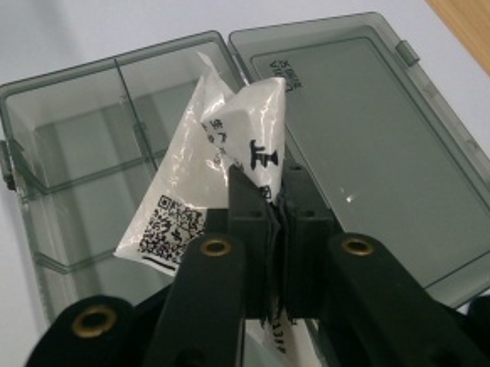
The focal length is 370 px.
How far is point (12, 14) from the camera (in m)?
0.266
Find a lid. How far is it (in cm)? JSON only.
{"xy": [416, 191], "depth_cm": 23.9}
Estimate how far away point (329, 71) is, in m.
0.271
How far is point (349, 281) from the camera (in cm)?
6.1
